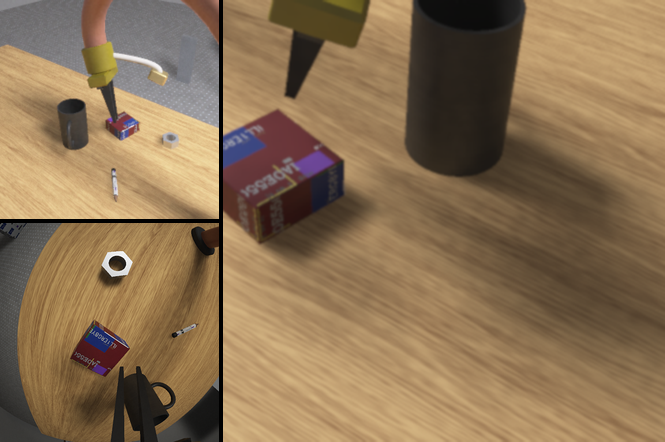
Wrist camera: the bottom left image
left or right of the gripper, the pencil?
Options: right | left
right
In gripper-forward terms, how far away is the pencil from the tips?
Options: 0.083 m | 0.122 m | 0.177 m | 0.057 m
0.083 m
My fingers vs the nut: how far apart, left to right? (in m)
Left: 0.014 m
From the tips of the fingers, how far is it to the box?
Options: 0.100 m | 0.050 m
0.050 m
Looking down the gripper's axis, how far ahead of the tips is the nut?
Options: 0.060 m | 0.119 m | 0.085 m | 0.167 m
0.085 m
